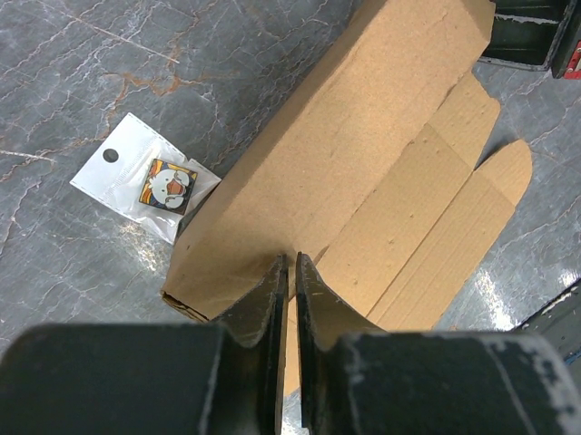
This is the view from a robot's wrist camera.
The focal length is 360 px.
1. I'd like the distance from the camera to point (383, 130). Answer in inches.
Point (383, 130) sits 6 inches from the camera.
2. I'd like the distance from the camera to point (292, 82). Answer in inches.
Point (292, 82) sits 9 inches from the camera.
3. I'd like the distance from the camera to point (51, 46). Answer in inches.
Point (51, 46) sits 7 inches from the camera.
4. I'd like the distance from the camera to point (142, 142). Answer in inches.
Point (142, 142) sits 8 inches from the camera.
5. I'd like the distance from the camera to point (419, 300). Answer in inches.
Point (419, 300) sits 11 inches from the camera.
6. I'd like the distance from the camera to point (398, 91). Answer in inches.
Point (398, 91) sits 6 inches from the camera.
7. I want to know how far point (519, 68) is from the camera. Answer in inches.
Measured from the camera, point (519, 68) is 7 inches away.
8. Point (519, 68) from point (292, 82), distance? Answer in inches.
Between point (519, 68) and point (292, 82), the distance is 5 inches.
